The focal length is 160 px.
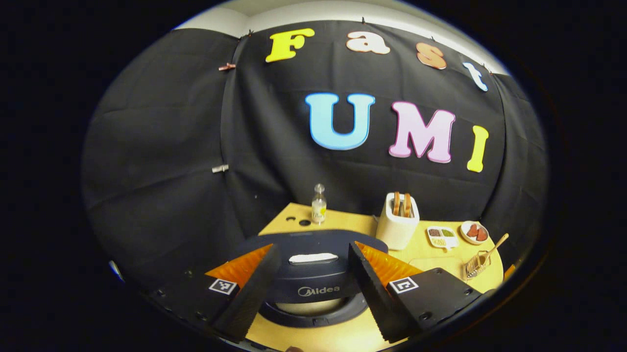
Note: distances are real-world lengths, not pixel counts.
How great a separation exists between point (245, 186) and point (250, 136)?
0.341 meters

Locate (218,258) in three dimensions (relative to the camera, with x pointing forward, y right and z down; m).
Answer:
(0.740, -0.606, 0.579)

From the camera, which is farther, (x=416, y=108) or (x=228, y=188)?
(x=228, y=188)

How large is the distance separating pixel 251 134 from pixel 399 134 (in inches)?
30.90

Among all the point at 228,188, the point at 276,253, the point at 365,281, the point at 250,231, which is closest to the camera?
the point at 365,281

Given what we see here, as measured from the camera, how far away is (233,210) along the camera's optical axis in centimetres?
91.3

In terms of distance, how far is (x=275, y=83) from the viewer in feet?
2.275

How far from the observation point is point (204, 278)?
0.199ft

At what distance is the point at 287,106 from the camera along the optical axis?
73.5 cm

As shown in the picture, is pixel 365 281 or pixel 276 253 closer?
pixel 365 281

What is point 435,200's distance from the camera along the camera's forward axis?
66.1 centimetres

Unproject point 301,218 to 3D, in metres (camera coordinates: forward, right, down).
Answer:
(0.721, -0.056, 0.212)

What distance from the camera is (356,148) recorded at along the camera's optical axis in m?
0.712

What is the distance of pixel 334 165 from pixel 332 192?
15.8 centimetres

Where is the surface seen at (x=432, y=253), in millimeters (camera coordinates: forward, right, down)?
(414, 468, 330)

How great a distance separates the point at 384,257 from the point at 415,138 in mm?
733

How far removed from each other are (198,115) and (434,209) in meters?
1.405

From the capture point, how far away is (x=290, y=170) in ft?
2.600

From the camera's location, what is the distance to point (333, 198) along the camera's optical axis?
80.7 cm

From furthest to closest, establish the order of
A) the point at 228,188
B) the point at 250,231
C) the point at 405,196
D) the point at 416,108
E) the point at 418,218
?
1. the point at 250,231
2. the point at 228,188
3. the point at 416,108
4. the point at 405,196
5. the point at 418,218

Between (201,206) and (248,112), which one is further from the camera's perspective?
(248,112)

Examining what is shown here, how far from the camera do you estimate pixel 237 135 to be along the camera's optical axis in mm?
808

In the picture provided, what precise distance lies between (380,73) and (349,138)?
1.417 ft
